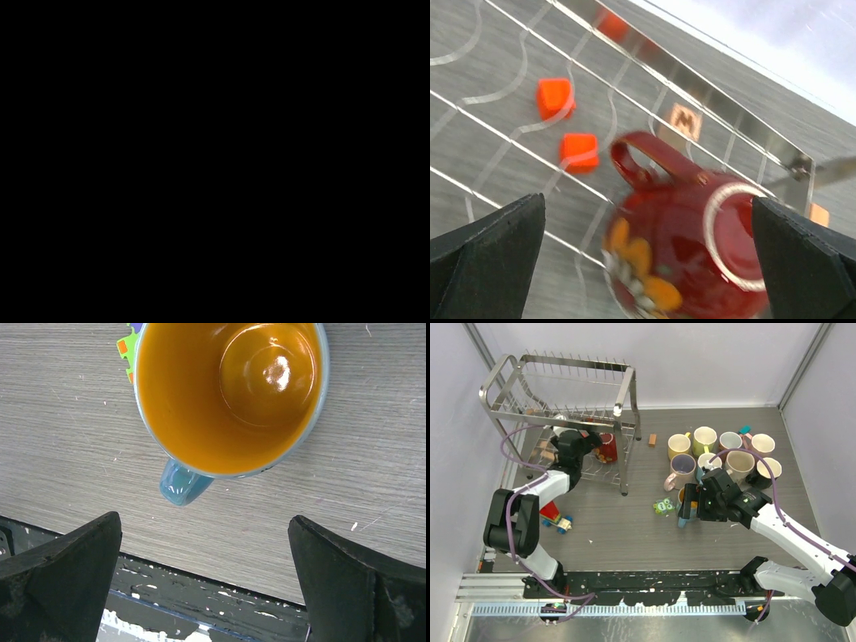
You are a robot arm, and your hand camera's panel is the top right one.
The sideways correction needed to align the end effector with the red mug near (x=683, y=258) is 18 millimetres right.
